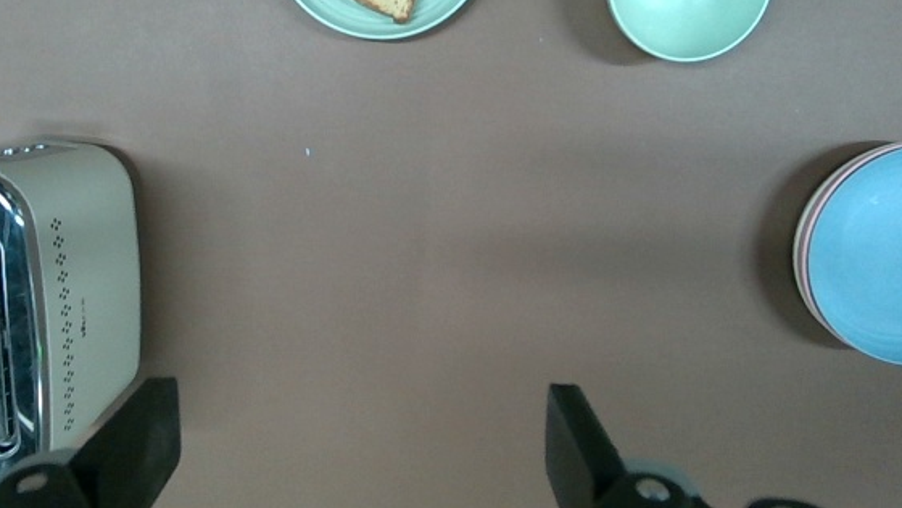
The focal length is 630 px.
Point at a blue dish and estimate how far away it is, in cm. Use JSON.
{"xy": [870, 255], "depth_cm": 56.1}
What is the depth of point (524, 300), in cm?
59.9
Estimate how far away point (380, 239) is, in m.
0.594
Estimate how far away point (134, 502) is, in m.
0.128
